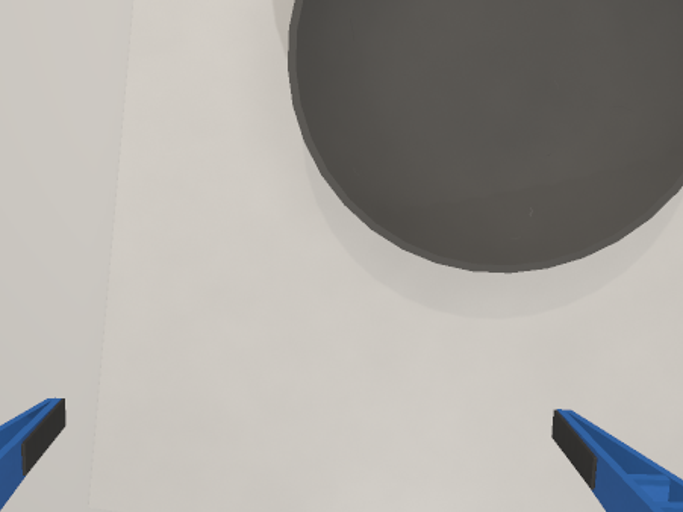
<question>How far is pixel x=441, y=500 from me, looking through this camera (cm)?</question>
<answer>Along the camera's viewing axis, pixel x=441, y=500 is 30.5 centimetres out.</answer>
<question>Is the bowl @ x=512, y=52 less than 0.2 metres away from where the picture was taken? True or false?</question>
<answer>False.</answer>
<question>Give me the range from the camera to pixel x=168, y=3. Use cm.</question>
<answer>Pixel x=168, y=3 appears at a camera distance of 25.6 centimetres.</answer>
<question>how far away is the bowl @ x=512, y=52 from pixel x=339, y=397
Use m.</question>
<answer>The actual distance between pixel x=339, y=397 and the bowl @ x=512, y=52 is close to 0.163 metres.</answer>
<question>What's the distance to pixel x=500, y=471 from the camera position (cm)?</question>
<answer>The distance from the camera to pixel x=500, y=471 is 30.2 centimetres.</answer>
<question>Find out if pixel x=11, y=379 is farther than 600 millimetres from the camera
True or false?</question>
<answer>False.</answer>
